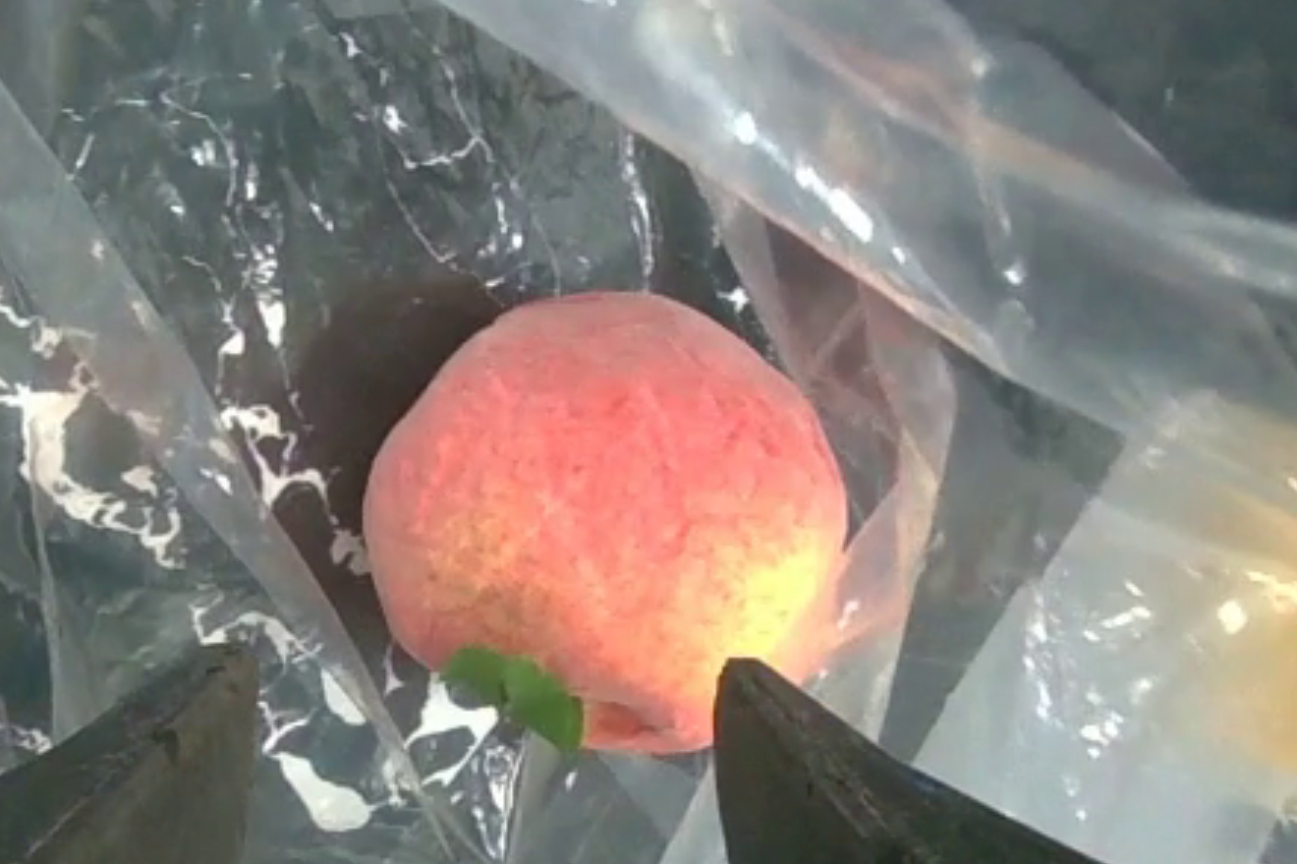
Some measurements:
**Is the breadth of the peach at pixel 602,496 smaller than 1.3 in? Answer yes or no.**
no

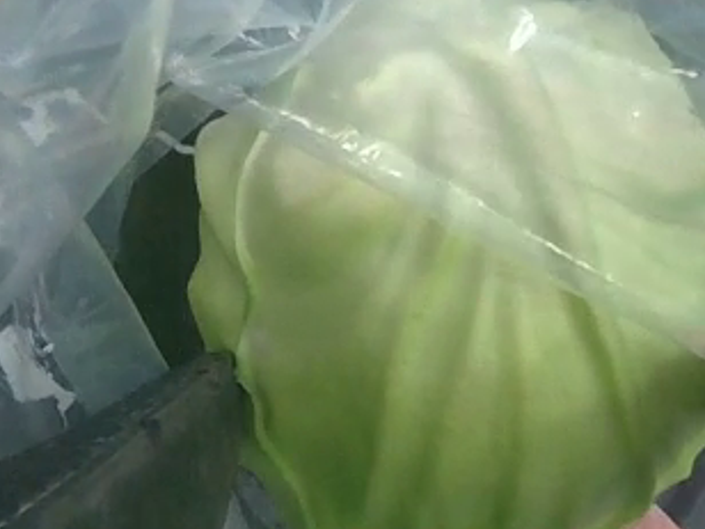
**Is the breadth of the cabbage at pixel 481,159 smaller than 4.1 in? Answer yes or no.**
yes

